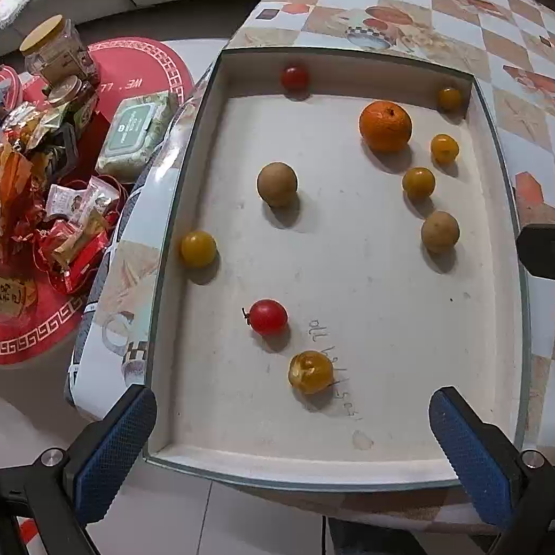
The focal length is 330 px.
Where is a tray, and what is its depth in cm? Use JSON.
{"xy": [405, 324], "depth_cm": 18.6}
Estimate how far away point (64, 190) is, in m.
0.38
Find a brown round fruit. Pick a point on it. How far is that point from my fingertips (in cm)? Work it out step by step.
Where the fingertips would meet: at (290, 378), depth ≈ 13.1 cm
Brown round fruit: at (277, 179), depth ≈ 18.4 cm
Ahead = object depth - fingertip depth = 18.4 - 13.1 = 5.3 cm
Right of the fingertips ≈ -0.8 cm
Down from the fingertips ≈ -10.0 cm
Straight-line distance = √(ahead² + right² + down²) = √(5.3² + (-0.8)² + (-10.0)²) = 11.3 cm
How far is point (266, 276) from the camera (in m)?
0.20
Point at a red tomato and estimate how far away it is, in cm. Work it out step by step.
Location: (268, 317)
Edge pixels: (255, 302), (278, 332)
Size in the image = √((278 - 255)² + (332 - 302)²) = 38 px
True size ≈ 2.0 cm
Depth = focal length × true size / size in the image = 330 × 2.0 / 38 = 17.4 cm
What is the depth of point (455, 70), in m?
0.20
